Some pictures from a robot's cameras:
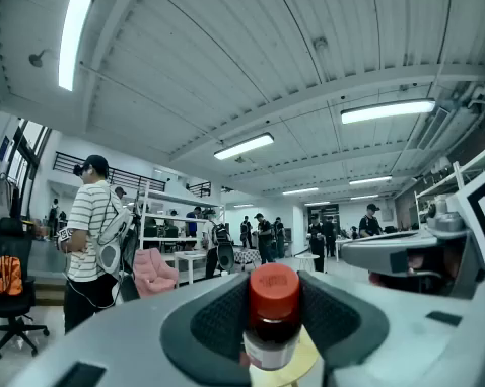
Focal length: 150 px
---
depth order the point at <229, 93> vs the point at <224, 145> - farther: The point at <224, 145>
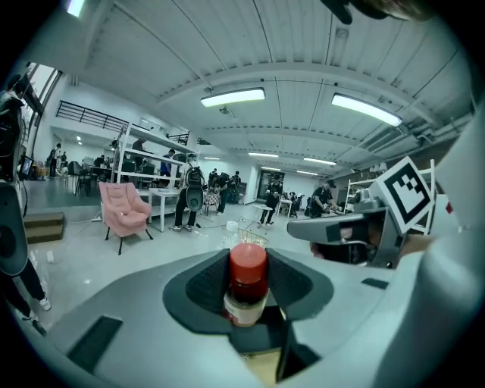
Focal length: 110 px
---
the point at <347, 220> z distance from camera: 11 centimetres
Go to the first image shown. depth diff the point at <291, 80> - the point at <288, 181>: -338 centimetres
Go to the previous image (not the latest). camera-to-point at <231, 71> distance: 151 centimetres
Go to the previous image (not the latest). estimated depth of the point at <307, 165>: 340 centimetres
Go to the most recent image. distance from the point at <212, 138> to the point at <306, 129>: 327 centimetres
